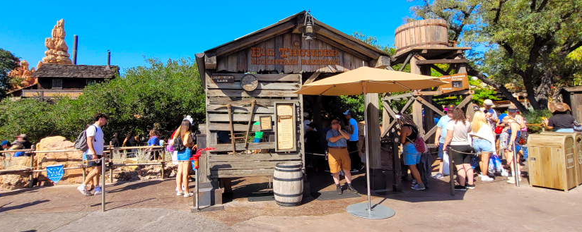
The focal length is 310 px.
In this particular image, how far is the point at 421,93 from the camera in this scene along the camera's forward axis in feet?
31.7

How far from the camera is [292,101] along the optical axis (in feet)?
21.4

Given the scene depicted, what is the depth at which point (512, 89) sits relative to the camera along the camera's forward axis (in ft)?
89.4

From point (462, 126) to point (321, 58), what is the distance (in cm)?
329

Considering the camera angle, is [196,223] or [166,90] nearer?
[196,223]

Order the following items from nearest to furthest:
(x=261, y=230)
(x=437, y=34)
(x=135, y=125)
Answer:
(x=261, y=230) → (x=437, y=34) → (x=135, y=125)

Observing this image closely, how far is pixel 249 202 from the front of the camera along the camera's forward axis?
6.26m

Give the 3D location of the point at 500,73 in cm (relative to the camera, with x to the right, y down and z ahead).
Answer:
(1256, -258, 1980)

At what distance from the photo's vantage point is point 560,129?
8.26 meters

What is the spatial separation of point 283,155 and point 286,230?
204cm

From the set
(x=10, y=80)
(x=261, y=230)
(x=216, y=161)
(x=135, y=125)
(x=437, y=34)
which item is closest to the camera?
(x=261, y=230)

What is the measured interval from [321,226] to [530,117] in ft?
52.4

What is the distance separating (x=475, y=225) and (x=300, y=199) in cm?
276

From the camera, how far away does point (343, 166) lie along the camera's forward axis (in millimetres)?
6686

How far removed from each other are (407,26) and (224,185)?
729cm

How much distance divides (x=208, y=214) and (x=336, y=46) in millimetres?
4346

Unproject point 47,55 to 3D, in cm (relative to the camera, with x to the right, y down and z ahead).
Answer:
(-4828, -1204, 5908)

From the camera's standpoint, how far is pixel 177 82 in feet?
55.0

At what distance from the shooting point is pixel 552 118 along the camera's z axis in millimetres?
8415

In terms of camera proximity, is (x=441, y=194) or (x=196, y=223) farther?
(x=441, y=194)

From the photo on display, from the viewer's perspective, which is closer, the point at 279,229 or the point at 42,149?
the point at 279,229

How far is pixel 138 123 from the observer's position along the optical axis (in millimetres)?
15306

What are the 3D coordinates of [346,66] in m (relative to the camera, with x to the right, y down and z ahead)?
(1.22, -1.10, 7.07)
